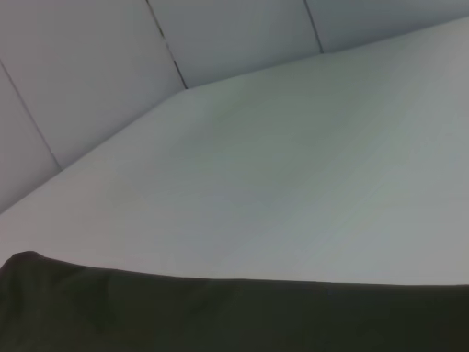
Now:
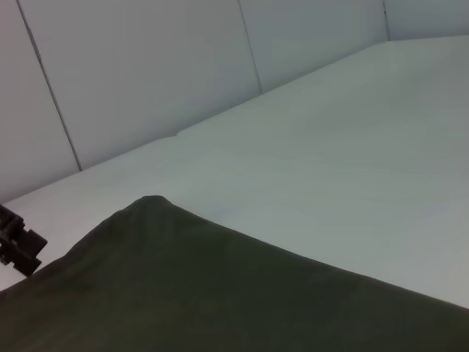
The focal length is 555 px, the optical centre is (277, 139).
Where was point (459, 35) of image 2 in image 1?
[246, 72]
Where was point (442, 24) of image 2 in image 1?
[229, 64]
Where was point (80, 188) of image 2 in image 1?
out of view
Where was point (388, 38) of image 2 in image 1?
[184, 85]
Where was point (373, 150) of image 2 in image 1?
[172, 207]
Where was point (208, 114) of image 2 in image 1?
[0, 207]
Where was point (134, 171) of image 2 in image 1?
out of view
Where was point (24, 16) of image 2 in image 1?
out of view
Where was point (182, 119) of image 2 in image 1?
out of view
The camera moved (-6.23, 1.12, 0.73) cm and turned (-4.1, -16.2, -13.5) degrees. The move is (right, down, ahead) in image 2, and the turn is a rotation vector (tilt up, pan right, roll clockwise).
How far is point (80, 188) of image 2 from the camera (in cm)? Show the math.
Same point in image 1: out of view, so can't triangulate
Depth by eye ≈ 80.4 cm
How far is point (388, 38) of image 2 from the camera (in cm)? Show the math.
Same point in image 1: (184, 85)
Lens distortion: small
With the camera's turn undone = (184, 85) rotated by (4.1, 16.2, 13.5) degrees = (361, 43)
Parallax in x = 361 - 388 = -27 px
Pixels from centre = 361 - 277 = 84 px
Depth = (focal length · move right - pixels from centre · move ahead) / parallax = (555 · (-6.23) - 84 · 0.73) / (-27) = (-3457.65 - 61.32) / (-27) = -3518.97 / (-27) = 130.3 cm
